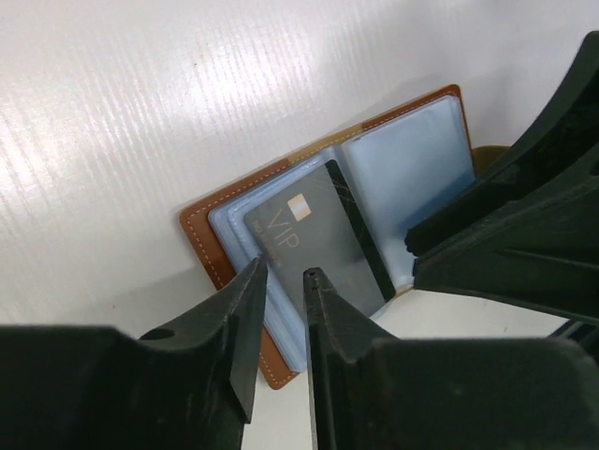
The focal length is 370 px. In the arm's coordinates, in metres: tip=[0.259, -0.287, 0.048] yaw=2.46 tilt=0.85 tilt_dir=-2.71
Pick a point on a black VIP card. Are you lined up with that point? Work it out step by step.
Black VIP card: at (311, 225)
Going straight down, the gripper lands at: (269, 266)
Error right in the image ≈ 0.022 m
Error up in the image ≈ 0.018 m
Image right, in the arm's axes = (cos(yaw), sin(yaw)) = (cos(2.46), sin(2.46)) = (-0.777, 0.630)
Image up, in the arm's axes = (-sin(yaw), cos(yaw)) = (-0.630, -0.777)
Move = error right × image right + error up × image up = 0.022 × (-0.777, 0.630) + 0.018 × (-0.630, -0.777) = (-0.028, 0.000) m
New position = tip + move = (0.259, -0.287) + (-0.028, 0.000) = (0.231, -0.287) m
Length of the move = √((-0.028)² + 0.000²) = 0.028 m
Lined up (within 0.02 m)? 0.028 ≥ 0.02, so no
